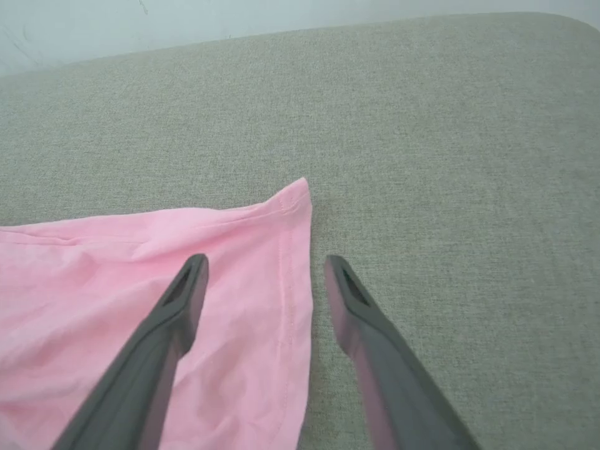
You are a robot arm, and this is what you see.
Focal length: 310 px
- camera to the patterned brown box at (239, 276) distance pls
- No patterned brown box in view, so I can't say.
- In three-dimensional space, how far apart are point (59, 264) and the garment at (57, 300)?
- approx 26 millimetres
